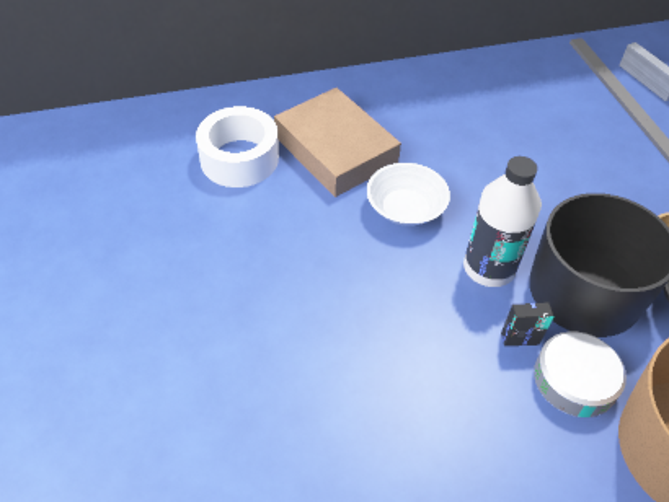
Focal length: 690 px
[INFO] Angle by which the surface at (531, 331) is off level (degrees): 90 deg
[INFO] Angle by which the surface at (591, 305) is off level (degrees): 88 deg
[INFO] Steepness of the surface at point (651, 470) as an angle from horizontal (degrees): 85 deg
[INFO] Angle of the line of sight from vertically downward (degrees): 38 deg
